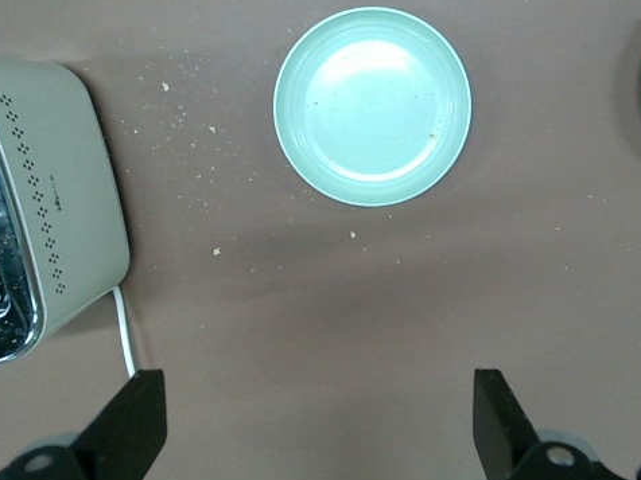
depth at the toaster at [22, 227]: 395 mm
spatial distance the toaster at [22, 227] to the blue plate at [372, 89]: 333 mm
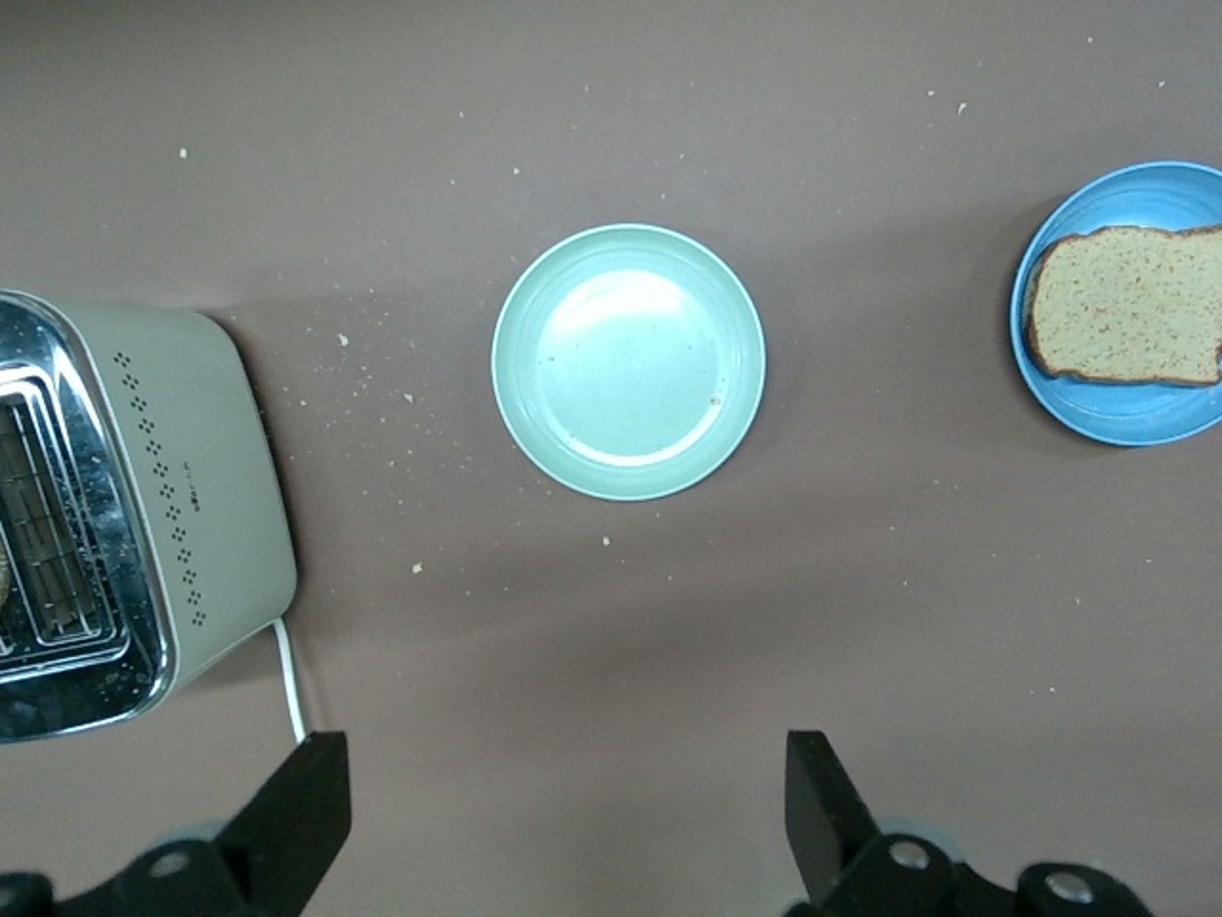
depth at the toaster at [146, 553]: 408 mm
spatial distance the top bread slice at [1121, 297] to the toaster at [146, 553]: 654 mm
